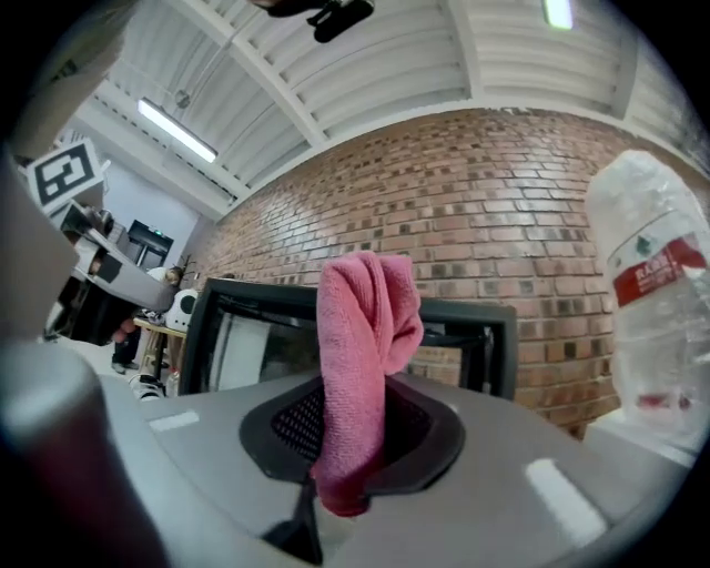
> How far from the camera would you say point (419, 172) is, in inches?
25.6 inches
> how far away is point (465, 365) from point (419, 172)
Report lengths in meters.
0.809 meters
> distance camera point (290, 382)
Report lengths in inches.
2.9 inches
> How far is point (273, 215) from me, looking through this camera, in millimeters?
1145 millimeters
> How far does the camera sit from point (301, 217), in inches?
36.9 inches
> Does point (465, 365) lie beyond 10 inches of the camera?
no
